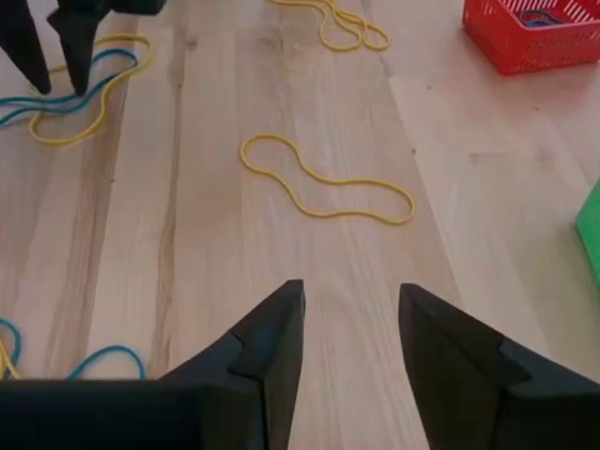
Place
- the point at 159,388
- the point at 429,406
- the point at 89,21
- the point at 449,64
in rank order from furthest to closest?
1. the point at 449,64
2. the point at 89,21
3. the point at 429,406
4. the point at 159,388

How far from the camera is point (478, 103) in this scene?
1.208ft

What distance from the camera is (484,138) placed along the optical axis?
34.4cm

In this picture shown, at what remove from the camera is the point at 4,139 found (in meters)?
0.325

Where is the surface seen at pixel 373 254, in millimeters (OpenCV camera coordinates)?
(51, 20, 281)

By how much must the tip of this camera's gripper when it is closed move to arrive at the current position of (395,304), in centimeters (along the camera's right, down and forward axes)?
(4.7, 3.3, 15.4)

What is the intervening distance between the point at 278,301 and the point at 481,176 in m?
0.283

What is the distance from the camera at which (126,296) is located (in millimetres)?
259

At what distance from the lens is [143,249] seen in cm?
27.7

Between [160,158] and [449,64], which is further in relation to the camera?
[449,64]

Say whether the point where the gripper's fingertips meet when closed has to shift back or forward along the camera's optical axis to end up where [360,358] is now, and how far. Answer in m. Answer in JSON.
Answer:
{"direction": "forward", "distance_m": 0.134}

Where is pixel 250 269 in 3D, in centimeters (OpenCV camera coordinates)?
(-3.3, 3.0, 27.2)

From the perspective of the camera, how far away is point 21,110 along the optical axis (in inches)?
13.45

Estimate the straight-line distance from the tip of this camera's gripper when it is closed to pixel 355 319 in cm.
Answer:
15.4

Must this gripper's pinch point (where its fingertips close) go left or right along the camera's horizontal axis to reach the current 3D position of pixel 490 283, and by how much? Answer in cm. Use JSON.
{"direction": "right", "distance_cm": 11.6}

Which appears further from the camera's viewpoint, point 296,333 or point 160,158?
point 160,158

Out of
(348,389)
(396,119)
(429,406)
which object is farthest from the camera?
(396,119)

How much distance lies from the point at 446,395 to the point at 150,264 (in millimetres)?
233

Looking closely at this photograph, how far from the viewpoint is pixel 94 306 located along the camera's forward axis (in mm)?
255

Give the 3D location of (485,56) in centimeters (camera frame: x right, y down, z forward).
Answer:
(19.0, -17.2, 40.5)

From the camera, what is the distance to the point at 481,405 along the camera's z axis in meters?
0.063

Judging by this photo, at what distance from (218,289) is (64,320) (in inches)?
3.65

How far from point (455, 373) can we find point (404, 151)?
0.922ft

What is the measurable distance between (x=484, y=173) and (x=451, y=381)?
288 mm

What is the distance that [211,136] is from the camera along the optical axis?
0.334 meters

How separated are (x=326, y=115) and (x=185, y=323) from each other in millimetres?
208

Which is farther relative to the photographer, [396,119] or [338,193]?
[396,119]
